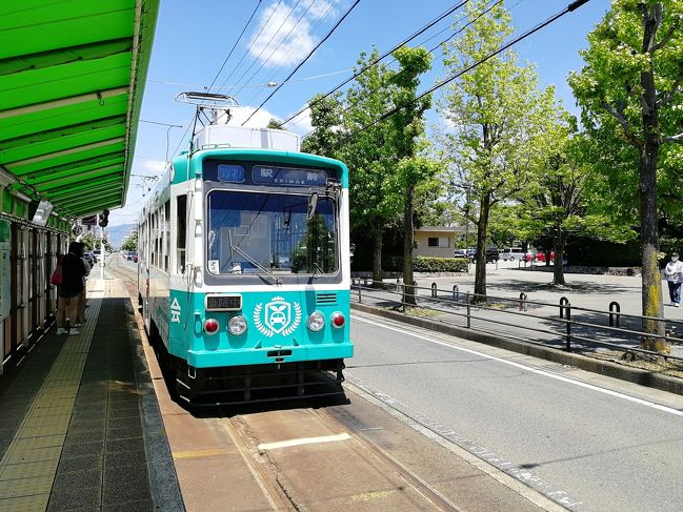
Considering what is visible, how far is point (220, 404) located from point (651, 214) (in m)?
8.23

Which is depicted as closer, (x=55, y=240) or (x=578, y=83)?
(x=578, y=83)

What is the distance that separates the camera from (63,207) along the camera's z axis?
16914mm

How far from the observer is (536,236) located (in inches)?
1174

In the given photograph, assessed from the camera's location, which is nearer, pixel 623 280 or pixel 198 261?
pixel 198 261

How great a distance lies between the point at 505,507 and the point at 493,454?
1.21m

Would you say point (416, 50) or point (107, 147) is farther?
point (416, 50)

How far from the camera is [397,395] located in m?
7.86

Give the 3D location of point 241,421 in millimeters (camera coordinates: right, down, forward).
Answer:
(-1192, 1969, 6483)

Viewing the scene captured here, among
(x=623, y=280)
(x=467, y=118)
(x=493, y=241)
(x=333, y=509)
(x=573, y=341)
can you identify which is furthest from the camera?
(x=493, y=241)

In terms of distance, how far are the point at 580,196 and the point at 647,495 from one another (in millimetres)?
26812

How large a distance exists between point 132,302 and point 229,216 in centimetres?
1584

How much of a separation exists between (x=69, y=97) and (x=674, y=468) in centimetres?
764

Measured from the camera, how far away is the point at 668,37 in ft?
31.8

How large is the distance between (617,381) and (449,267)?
35.6 metres

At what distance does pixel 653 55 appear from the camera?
31.5 feet

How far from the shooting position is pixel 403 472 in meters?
4.99

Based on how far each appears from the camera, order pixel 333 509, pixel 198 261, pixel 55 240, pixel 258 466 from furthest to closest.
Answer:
pixel 55 240 > pixel 198 261 > pixel 258 466 > pixel 333 509

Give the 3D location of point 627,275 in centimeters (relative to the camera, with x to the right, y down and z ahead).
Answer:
(2062, 144, 3921)

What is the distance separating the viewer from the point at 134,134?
29.4 feet

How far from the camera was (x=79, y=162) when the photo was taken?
10.5m

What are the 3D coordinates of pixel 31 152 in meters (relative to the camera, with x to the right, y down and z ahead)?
(-4.89, -1.62, 8.56)

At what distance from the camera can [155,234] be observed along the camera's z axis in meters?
9.60
